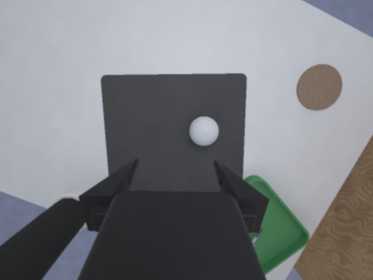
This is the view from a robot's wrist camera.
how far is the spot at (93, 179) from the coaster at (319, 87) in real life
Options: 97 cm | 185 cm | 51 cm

51 cm

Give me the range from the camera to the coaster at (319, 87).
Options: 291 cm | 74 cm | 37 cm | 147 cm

37 cm

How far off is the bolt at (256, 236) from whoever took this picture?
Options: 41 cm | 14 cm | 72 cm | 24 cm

41 cm

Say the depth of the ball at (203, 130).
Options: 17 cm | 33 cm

33 cm

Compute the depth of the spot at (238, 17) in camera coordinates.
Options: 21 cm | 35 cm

35 cm

